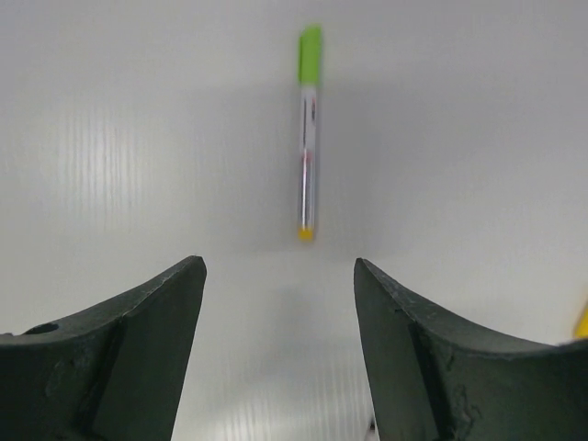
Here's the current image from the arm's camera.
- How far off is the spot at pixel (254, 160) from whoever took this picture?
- Roughly 23.6 cm.
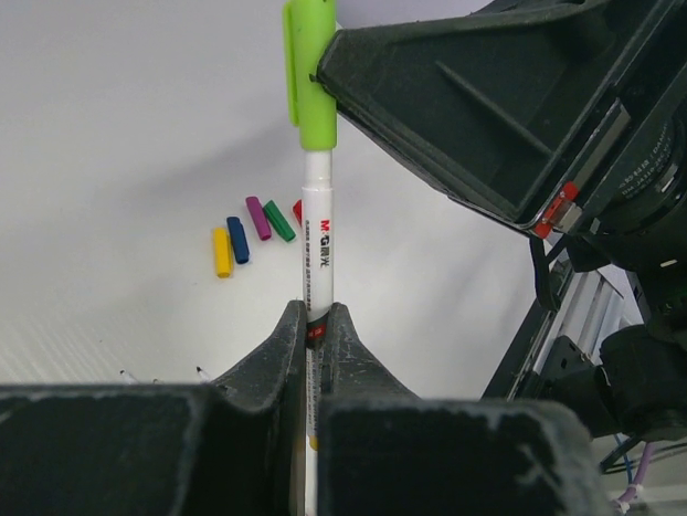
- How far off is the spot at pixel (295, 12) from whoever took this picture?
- Roughly 11.2 cm.
